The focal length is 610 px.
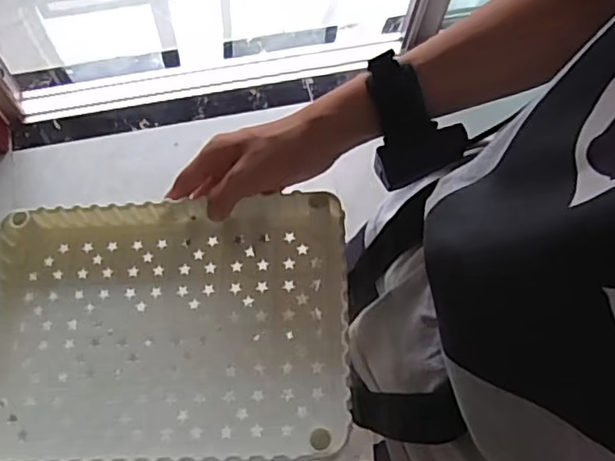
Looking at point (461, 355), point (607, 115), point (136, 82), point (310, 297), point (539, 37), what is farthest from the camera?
point (136, 82)

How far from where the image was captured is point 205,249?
50.9 centimetres

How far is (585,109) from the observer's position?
0.304 m

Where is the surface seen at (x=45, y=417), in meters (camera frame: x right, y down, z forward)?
(-0.192, 0.136, 0.455)

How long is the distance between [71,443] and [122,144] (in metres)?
1.242

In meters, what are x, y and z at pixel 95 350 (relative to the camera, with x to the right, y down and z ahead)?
(-0.165, 0.093, 0.482)

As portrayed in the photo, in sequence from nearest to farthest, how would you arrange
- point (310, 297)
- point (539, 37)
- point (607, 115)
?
point (607, 115), point (539, 37), point (310, 297)

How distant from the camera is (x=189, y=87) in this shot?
5.564ft

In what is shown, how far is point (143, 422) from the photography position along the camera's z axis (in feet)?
1.474

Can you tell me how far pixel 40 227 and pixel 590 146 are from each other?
437 mm

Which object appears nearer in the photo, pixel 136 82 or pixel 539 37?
pixel 539 37

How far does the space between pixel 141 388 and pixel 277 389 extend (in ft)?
0.340

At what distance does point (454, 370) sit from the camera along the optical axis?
1.205 ft

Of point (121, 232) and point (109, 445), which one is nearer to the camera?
point (109, 445)

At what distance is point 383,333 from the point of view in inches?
18.77

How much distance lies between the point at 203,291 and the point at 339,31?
57.92 inches

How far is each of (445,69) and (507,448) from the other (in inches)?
10.17

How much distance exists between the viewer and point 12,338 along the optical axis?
0.491m

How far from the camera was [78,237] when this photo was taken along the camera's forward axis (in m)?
0.525

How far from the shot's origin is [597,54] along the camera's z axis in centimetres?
30.6

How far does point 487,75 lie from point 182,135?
126.9cm

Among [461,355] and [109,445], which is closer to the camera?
[461,355]

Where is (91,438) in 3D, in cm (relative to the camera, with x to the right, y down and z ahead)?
(-15.4, 14.7, 44.5)
